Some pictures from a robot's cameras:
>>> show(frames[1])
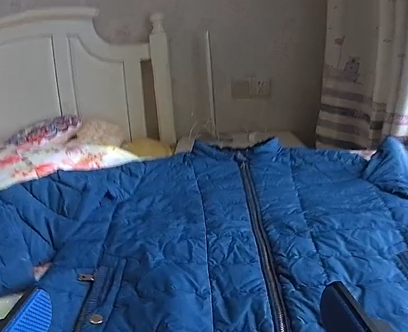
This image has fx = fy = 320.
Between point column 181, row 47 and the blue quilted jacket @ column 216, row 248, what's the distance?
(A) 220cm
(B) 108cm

(B)

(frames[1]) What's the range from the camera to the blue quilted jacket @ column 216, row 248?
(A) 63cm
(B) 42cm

(B)

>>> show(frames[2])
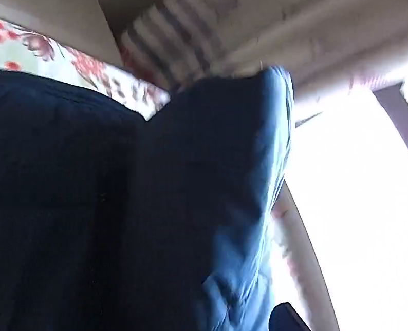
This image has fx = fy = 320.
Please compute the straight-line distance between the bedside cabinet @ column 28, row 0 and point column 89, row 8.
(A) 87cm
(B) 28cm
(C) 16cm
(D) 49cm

(B)

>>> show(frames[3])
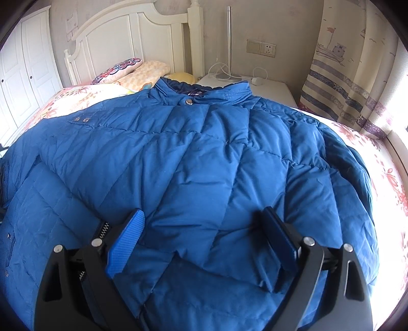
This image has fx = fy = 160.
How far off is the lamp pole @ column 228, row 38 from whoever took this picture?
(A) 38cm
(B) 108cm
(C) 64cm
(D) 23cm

(C)

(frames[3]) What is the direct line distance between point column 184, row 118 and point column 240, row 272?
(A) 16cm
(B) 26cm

(A)

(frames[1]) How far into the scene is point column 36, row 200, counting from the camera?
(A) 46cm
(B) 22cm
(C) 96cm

(A)

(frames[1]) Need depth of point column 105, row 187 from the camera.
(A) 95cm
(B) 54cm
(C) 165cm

(B)

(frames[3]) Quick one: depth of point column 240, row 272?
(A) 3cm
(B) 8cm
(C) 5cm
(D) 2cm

(B)

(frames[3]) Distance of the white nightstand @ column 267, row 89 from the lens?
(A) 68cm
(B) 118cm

(A)

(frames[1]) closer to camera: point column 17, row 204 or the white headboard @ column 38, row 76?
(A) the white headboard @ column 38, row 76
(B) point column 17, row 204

(B)

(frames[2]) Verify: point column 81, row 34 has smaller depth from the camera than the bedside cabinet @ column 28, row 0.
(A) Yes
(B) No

(B)

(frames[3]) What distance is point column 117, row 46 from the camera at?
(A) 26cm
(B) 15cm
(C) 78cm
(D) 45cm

(C)

